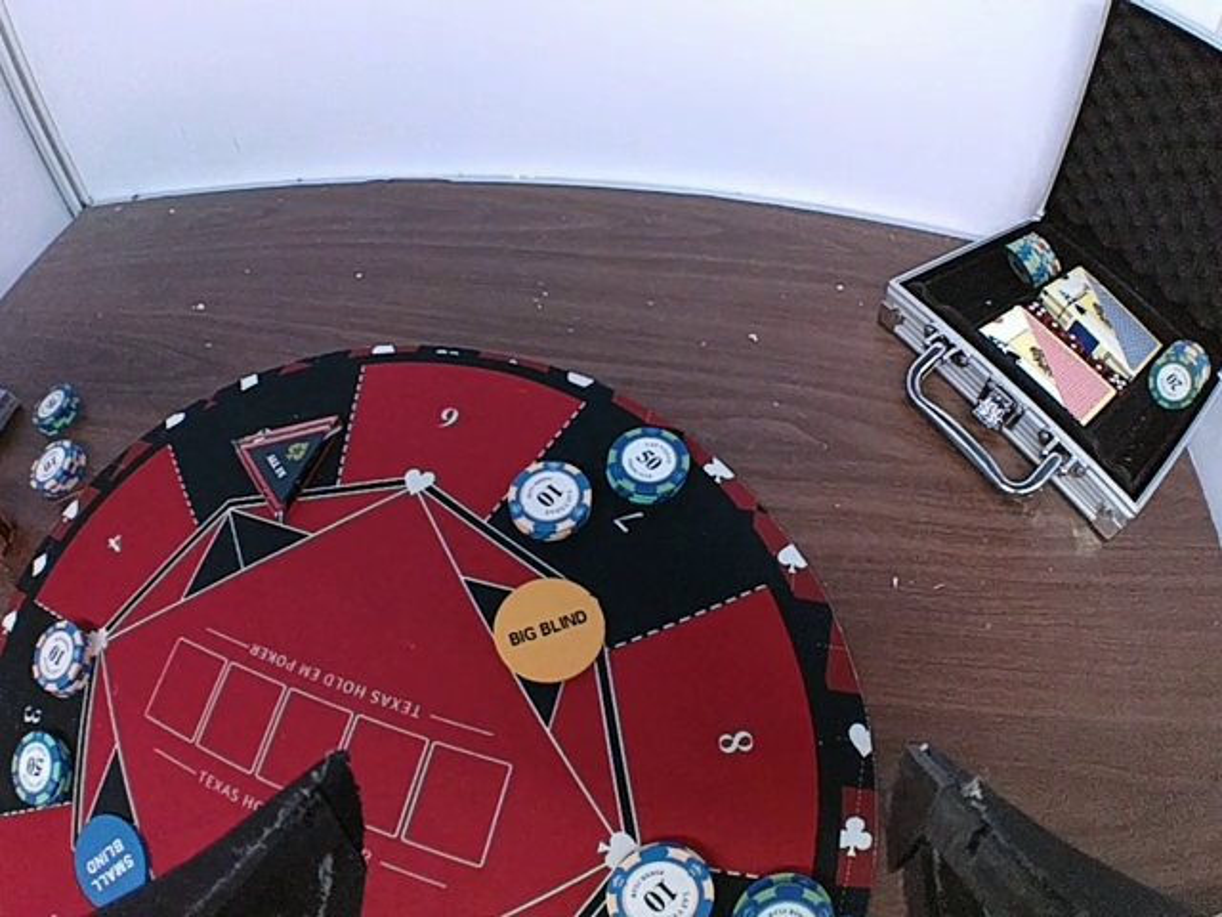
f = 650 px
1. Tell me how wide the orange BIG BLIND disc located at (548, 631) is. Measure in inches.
My estimate is 1.9 inches.
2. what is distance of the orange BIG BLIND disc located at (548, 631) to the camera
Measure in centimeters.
27.2 centimeters.
